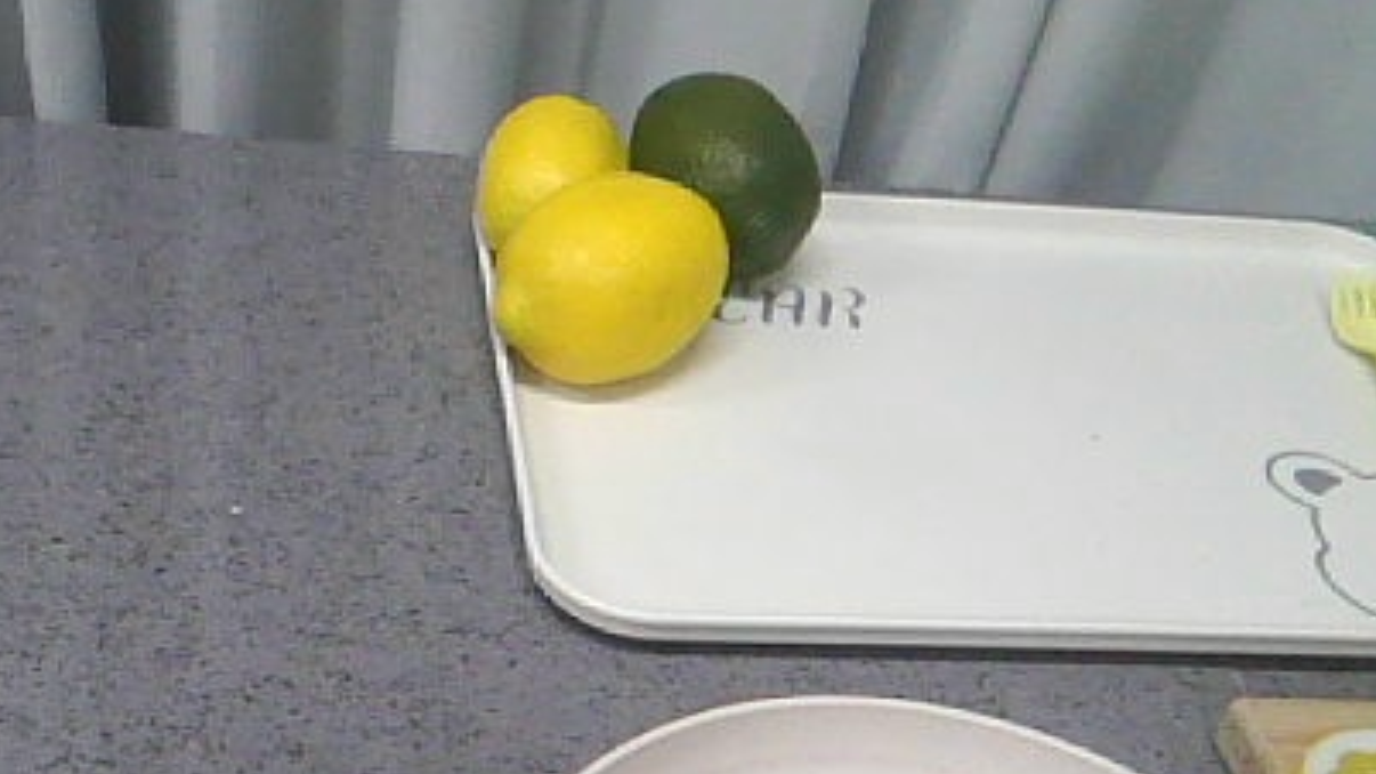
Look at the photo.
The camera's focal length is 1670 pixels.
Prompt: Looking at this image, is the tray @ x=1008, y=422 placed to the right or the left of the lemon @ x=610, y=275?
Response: right

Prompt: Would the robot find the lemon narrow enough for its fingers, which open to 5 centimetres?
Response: No.

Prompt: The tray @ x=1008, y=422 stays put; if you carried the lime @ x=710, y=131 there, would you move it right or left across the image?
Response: right

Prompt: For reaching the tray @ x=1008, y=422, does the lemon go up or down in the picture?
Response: down

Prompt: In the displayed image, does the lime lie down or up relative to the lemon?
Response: up

